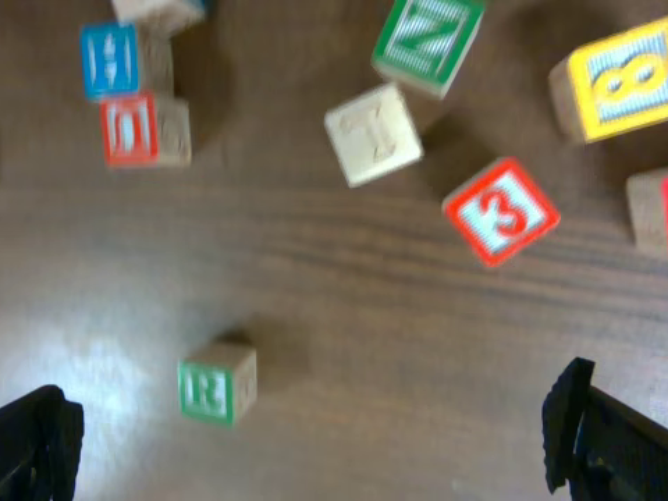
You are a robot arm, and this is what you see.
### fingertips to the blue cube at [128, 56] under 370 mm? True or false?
true

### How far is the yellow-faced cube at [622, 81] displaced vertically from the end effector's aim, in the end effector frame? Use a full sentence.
For the arm to point straight at the yellow-faced cube at [622, 81], its up/down shift in the gripper's own frame is 60 mm up.

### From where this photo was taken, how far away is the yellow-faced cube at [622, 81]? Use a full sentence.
The range from the camera to the yellow-faced cube at [622, 81] is 146 mm.

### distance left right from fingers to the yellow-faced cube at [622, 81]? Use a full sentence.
Centering the tool tip on the yellow-faced cube at [622, 81] calls for a sideways translation of 108 mm right.

